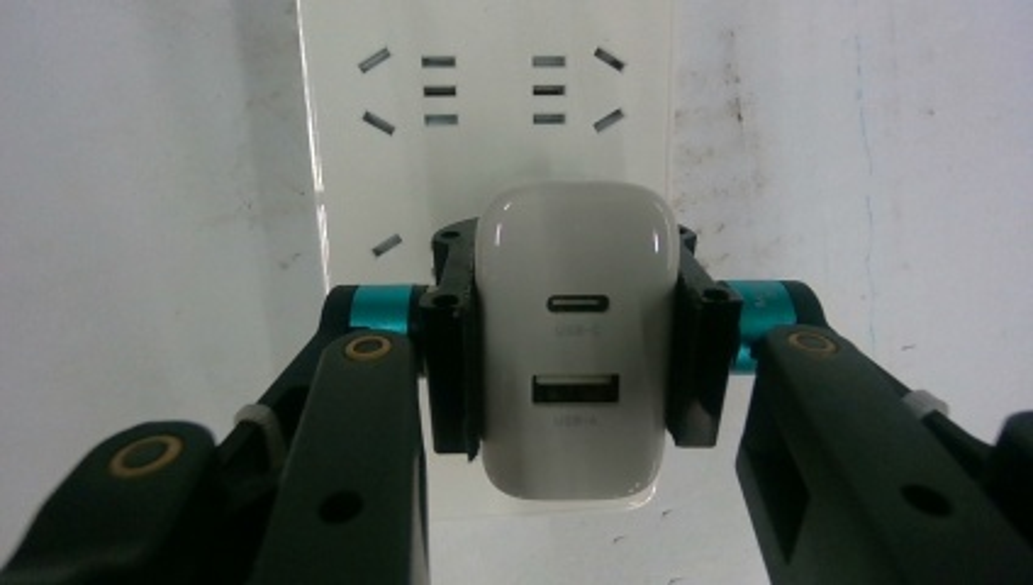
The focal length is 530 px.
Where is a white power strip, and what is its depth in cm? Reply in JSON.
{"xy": [478, 96], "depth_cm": 12.2}
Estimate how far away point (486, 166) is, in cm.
12.5
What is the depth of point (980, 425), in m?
0.187
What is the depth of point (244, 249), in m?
0.154
